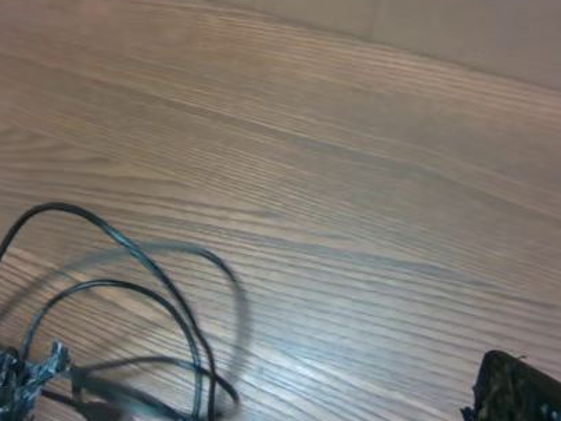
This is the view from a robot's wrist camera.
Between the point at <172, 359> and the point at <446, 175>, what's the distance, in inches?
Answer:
12.5 inches.
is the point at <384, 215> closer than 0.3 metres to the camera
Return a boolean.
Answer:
False
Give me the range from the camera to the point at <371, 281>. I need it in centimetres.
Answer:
41.2 centimetres.
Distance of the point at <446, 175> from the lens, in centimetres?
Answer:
46.2 centimetres.
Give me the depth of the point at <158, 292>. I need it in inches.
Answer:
15.7 inches.
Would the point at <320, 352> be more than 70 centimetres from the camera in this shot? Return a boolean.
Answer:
False
